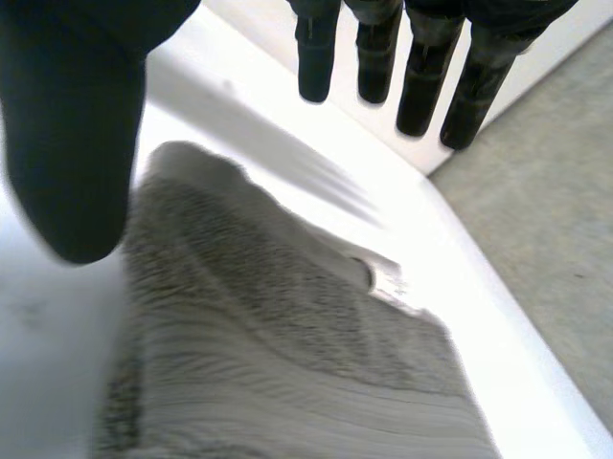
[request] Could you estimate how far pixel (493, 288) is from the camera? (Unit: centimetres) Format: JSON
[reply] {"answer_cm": 59.7}
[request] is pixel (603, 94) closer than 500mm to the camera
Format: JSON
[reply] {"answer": false}
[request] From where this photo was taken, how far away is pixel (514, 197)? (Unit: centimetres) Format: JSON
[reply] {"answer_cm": 71.0}
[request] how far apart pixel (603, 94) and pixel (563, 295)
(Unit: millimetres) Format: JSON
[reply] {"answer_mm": 368}
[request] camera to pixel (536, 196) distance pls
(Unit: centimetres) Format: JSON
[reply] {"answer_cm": 67.9}
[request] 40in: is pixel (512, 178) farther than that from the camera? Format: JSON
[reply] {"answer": false}
